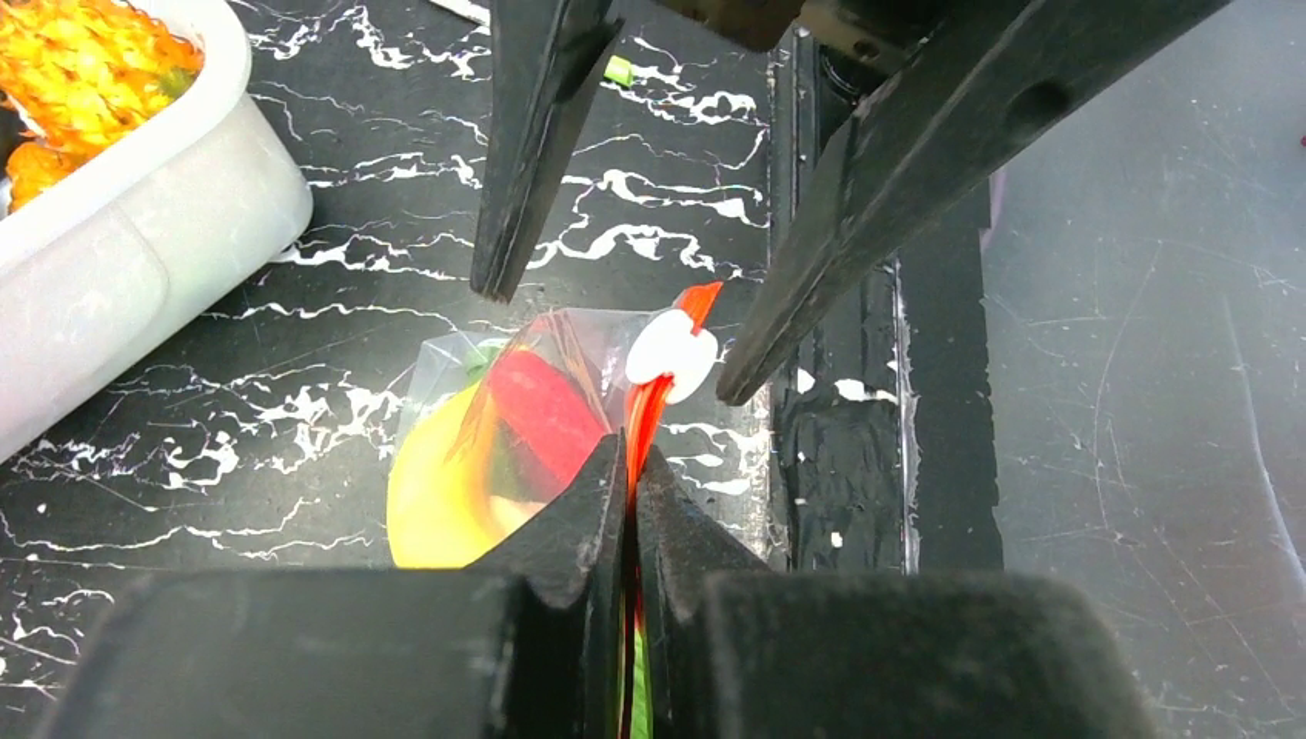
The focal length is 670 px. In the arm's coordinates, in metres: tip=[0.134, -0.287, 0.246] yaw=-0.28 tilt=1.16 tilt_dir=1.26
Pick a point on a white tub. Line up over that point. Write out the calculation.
White tub: pixel (147, 234)
Where the gripper would land: (632, 459)
Error right in the picture ≈ -0.226 m
Error up in the picture ≈ 0.128 m
Picture right, in the arm's axes = (cos(yaw), sin(yaw)) = (cos(-0.28), sin(-0.28)) = (0.961, -0.276)
Picture up, in the arm's axes = (-sin(yaw), cos(yaw)) = (0.276, 0.961)
Move = error right × picture right + error up × picture up = -0.226 × (0.961, -0.276) + 0.128 × (0.276, 0.961) = (-0.182, 0.185) m
Target = tip + move = (0.134, -0.287) + (-0.182, 0.185) = (-0.048, -0.102) m
Distance to move = √((-0.182)² + 0.185²) = 0.260 m
Lined up before moving (within 0.02 m)? 0.260 ≥ 0.02, so no
